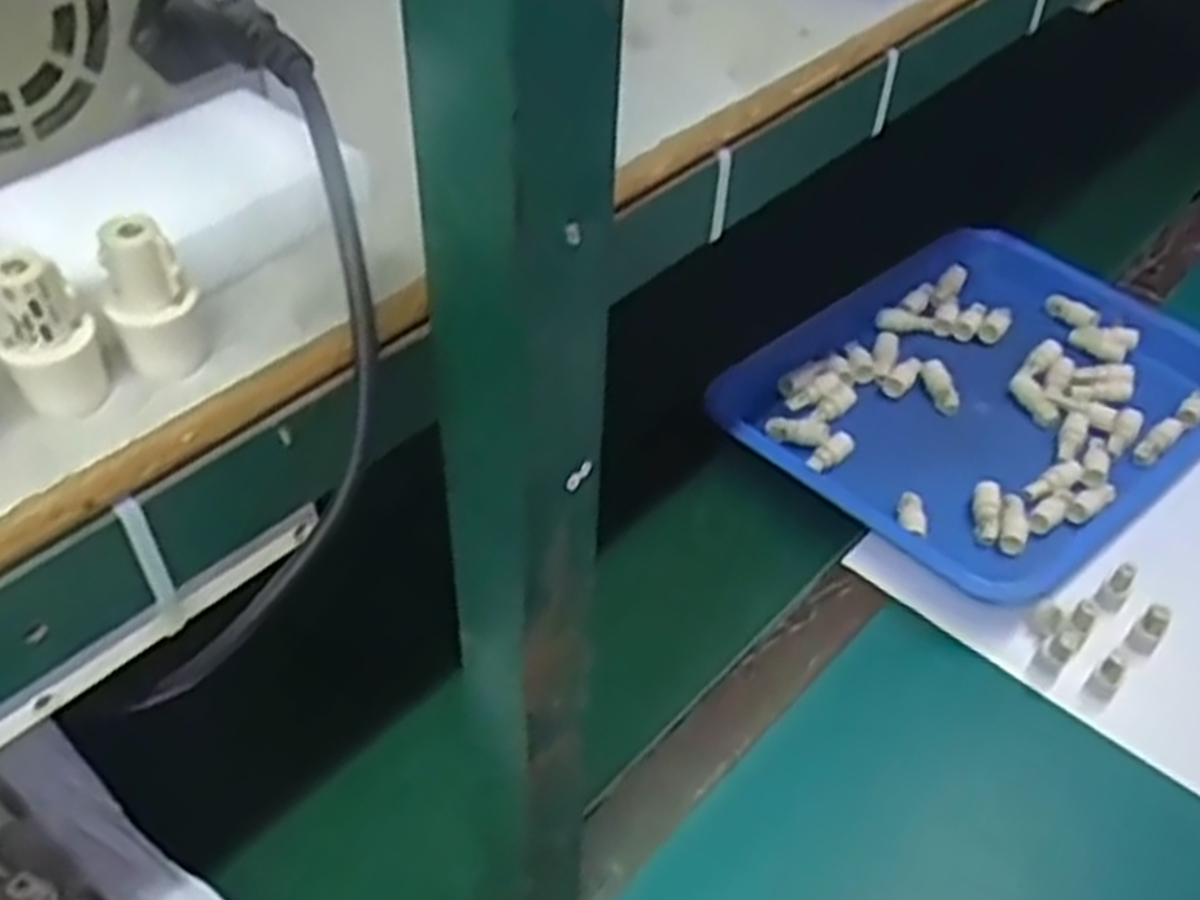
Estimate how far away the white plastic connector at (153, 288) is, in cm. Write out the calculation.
Opposite edges: (106, 221), (190, 375)
True span ≈ 4.7 cm
Span in pixels = √((190 − 106)² + (375 − 221)²) = 175 px
Focal length ≈ 1150 px
Depth = focal length × true span / span in pixels = 1150 × 4.7 / 175 = 30.9 cm
